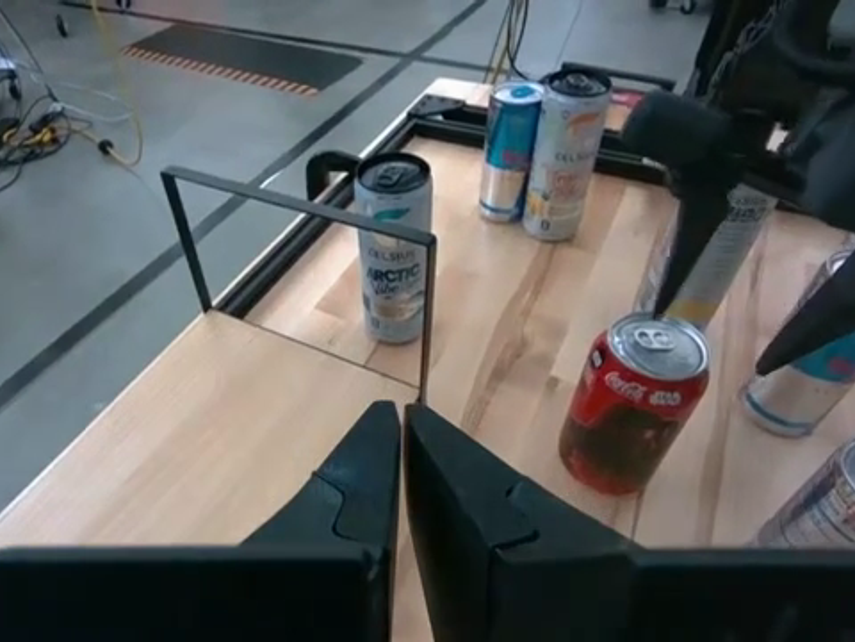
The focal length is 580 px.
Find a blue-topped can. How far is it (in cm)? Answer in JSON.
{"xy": [517, 97], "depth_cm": 53.2}
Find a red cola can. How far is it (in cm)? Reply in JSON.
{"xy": [640, 389], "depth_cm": 31.8}
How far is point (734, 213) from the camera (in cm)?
39.2
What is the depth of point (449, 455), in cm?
8.1
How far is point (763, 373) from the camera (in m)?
0.30
